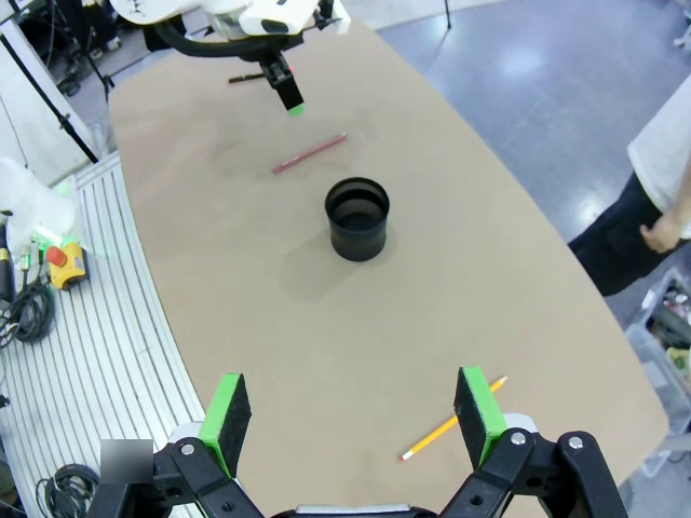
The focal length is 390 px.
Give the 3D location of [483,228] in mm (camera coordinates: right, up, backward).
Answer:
(213, 63, -582)

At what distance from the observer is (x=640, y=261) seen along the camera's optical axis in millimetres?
816

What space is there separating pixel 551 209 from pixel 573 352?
1.345m

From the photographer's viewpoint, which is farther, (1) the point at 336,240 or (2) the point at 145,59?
(2) the point at 145,59

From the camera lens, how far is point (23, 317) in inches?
26.96

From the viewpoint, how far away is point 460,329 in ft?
1.736

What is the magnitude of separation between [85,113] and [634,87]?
3656mm

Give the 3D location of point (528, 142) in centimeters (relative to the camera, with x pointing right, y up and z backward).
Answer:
(92.6, 63.9, -177.7)

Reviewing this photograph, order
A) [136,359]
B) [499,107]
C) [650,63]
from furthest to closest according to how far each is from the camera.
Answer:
1. [650,63]
2. [499,107]
3. [136,359]

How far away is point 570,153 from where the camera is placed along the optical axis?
5.745ft

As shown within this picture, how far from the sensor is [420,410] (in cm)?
49.3

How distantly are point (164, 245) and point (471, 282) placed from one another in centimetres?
48.6

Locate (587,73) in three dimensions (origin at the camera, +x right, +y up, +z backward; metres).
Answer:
(1.575, 1.270, -1.986)

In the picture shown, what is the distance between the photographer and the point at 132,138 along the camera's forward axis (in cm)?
68.9

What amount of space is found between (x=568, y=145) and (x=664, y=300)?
0.959 meters

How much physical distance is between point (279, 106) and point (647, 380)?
2.645ft

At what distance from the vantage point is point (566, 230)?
5.224 ft

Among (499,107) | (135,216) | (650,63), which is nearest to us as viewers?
(135,216)

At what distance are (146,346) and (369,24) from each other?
2.274m

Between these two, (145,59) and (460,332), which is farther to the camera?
(145,59)

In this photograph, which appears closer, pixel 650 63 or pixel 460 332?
pixel 460 332

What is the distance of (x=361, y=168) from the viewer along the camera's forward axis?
0.630 metres

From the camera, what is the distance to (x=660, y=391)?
1205 millimetres
